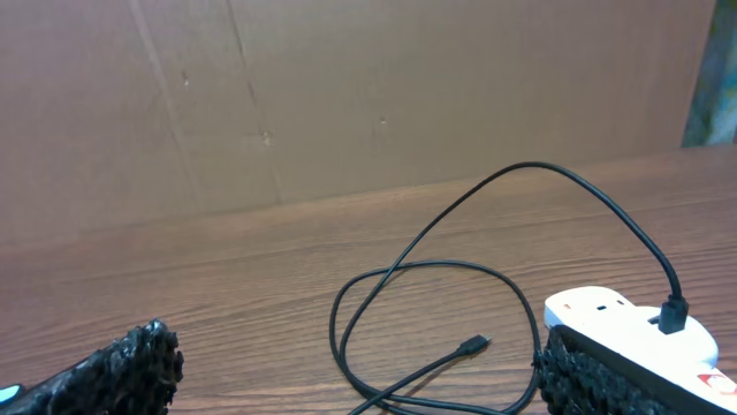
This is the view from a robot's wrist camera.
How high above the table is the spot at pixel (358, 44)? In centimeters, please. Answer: approximately 23.0 cm
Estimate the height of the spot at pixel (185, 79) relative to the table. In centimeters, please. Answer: approximately 22.4 cm
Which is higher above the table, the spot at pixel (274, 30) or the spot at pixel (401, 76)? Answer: the spot at pixel (274, 30)
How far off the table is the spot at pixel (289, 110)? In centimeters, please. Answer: approximately 15.2 cm
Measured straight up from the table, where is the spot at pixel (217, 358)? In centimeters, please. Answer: approximately 0.0 cm
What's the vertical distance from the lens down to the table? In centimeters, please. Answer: approximately 25.6 cm
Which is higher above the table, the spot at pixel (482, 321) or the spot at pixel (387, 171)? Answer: the spot at pixel (387, 171)
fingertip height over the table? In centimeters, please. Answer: approximately 18.4 cm
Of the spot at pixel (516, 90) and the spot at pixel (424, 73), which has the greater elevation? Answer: the spot at pixel (424, 73)
